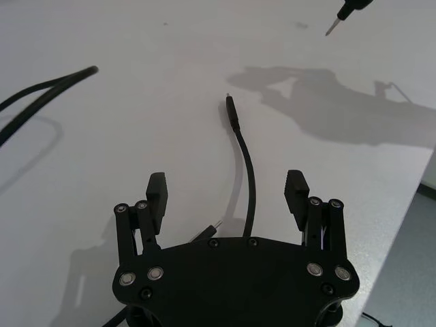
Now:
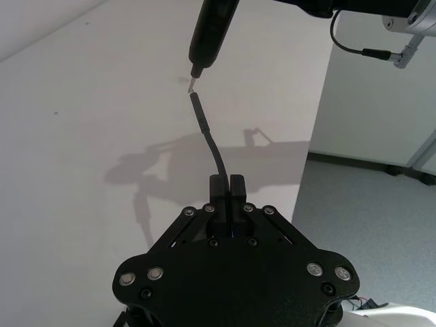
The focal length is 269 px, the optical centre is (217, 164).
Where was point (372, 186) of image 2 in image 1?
out of view
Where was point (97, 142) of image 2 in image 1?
[215, 56]
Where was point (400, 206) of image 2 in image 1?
out of view
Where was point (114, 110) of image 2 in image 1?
[236, 31]
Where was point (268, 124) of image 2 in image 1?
[405, 81]
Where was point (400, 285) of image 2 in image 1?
out of view
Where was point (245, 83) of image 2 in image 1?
[384, 35]
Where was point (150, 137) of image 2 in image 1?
[269, 64]
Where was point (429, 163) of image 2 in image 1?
out of view
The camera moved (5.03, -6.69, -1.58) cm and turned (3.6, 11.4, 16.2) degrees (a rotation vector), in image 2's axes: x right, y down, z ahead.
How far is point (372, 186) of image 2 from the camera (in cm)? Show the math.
Match in image 1: out of view, so can't triangulate
Depth ≈ 134.1 cm
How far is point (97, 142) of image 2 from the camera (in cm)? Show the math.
Match in image 1: (215, 56)
Lens distortion: small
Without the rotation = (215, 56) rotated by (-3.6, -11.4, -16.2) degrees = (134, 84)
Parallax in y = 84 - 142 = -58 px
Pixels from centre = 84 - 164 = -80 px
Depth = (focal length · move down - pixels from centre · move ahead) / parallax = (269 · (-6.69) - (-80) · (-1.58)) / (-58) = (-1799.61 - 126.4) / (-58) = -1926.01 / (-58) = 33.2 cm
